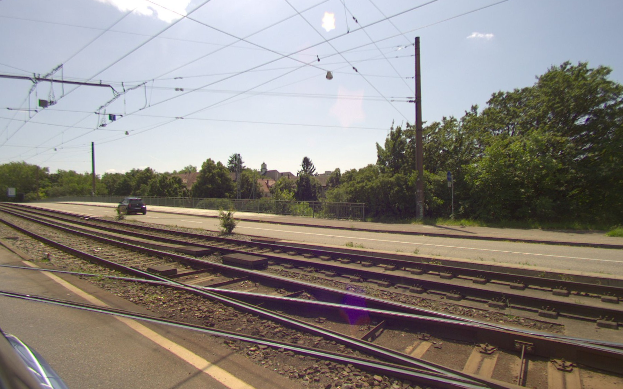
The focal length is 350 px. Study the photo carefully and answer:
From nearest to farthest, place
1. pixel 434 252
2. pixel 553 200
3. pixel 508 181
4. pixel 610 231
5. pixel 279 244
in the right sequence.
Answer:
pixel 434 252 → pixel 279 244 → pixel 610 231 → pixel 553 200 → pixel 508 181

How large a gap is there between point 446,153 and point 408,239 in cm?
1361

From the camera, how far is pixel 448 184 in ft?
73.6

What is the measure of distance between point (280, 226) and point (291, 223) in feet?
5.38

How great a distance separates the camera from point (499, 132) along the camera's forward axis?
22465 mm

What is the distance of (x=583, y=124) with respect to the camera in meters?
21.8

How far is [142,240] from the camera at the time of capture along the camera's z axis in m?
12.2

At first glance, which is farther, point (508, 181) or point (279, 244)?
point (508, 181)

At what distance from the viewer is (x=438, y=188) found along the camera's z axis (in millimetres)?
22507

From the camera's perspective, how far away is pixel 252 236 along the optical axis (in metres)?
14.1

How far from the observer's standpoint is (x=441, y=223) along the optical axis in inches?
804

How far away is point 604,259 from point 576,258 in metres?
0.57

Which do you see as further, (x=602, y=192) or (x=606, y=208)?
(x=602, y=192)

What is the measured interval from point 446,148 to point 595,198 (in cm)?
1084

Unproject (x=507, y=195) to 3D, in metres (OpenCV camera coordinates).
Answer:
(11.30, 0.04, 19.92)

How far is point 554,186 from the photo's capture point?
1954 cm

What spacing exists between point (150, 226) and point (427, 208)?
16909mm

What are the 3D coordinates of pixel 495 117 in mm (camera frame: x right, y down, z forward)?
(13492, -5521, 25333)

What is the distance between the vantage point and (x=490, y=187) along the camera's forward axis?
20.3 m

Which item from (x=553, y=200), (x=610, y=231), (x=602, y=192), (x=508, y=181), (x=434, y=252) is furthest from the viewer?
(x=602, y=192)

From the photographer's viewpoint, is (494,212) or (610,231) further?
(494,212)

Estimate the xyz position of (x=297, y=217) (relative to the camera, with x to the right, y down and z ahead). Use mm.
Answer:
(-1055, 1716, 26305)

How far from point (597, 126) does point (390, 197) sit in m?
14.8
